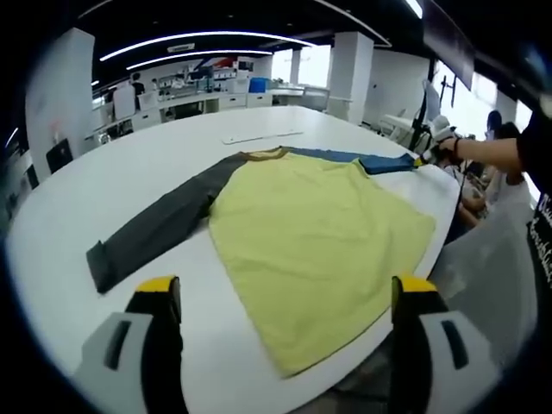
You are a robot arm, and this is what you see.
At what distance from the camera does the long thin pale strip seen at (263,137) appear (millimetres)? 575
What's the additional depth of the spot at (310,99) compared with the white table seen at (129,164) (millimetres)? 2101
Check: the dark grey sleeve seen at (155,227) nearer than 130 mm to camera? True or false? False
Camera-to-blue sleeve seen at (370,161) range (millimetres)? 456
The white table seen at (129,164) is how far from the blue sleeve seen at (370,161) (millimetres)? 739
